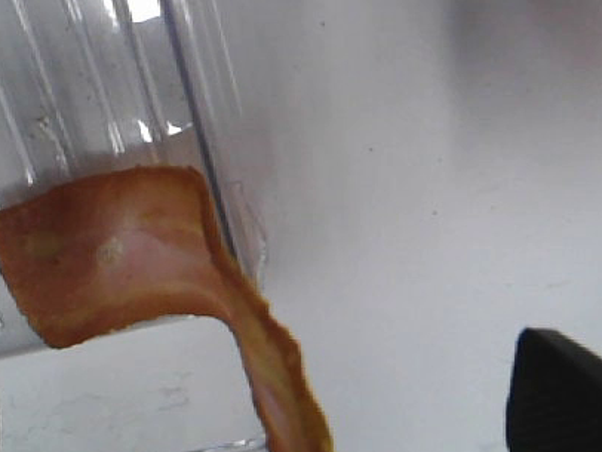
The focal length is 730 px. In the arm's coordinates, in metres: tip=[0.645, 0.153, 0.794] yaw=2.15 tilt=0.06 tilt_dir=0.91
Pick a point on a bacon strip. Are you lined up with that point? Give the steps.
Bacon strip: pixel (113, 251)
Going straight down, the gripper lands at: (241, 211)
Gap right in the image ≈ -0.032 m
Gap up in the image ≈ -0.008 m
Image right, in the arm's axes = (cos(yaw), sin(yaw)) = (cos(2.15), sin(2.15)) = (-0.547, 0.837)
Image up, in the arm's axes = (-sin(yaw), cos(yaw)) = (-0.837, -0.547)
Move = gap right × image right + gap up × image up = -0.032 × (-0.547, 0.837) + (-0.008) × (-0.837, -0.547) = (0.024, -0.022) m
Target = tip + move = (0.645, 0.153) + (0.024, -0.022) = (0.669, 0.131) m
Length of the move = √(0.024² + (-0.022)²) = 0.033 m
Lined up (within 0.02 m)? 0.033 ≥ 0.02, so no
